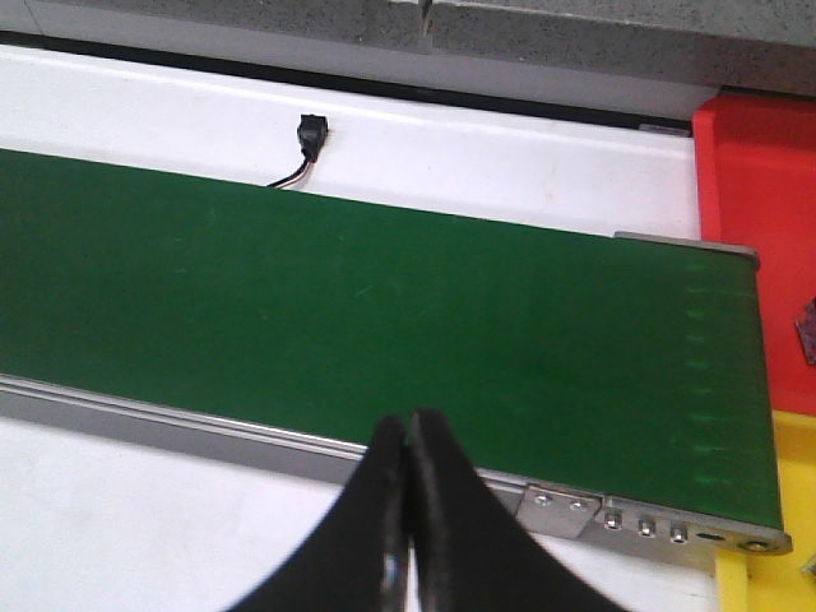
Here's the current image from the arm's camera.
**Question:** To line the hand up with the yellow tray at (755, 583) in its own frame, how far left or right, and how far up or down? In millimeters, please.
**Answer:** You'd move 173 mm right and 179 mm down.

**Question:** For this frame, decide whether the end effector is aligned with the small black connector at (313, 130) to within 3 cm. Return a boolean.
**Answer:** false

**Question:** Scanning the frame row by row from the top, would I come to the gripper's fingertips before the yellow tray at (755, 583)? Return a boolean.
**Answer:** True.

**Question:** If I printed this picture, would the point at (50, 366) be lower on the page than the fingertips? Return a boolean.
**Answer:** False.

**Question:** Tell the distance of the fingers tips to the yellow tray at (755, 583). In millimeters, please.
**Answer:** My estimate: 291 mm.

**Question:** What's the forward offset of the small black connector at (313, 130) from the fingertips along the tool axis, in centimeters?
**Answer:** Roughly 41.0 cm ahead of the tips.

